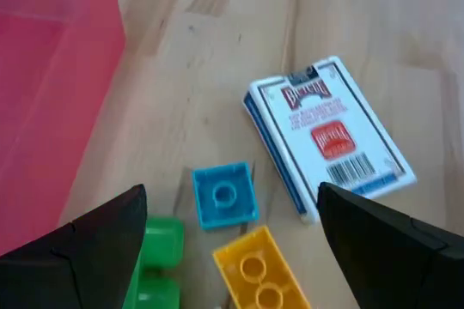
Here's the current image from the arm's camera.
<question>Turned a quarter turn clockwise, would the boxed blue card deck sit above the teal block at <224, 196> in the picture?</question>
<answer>No.</answer>
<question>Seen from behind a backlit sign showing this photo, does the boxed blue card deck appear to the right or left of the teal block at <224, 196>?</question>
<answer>Left.</answer>
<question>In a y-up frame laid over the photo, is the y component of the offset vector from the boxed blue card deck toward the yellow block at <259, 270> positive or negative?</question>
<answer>Negative.</answer>
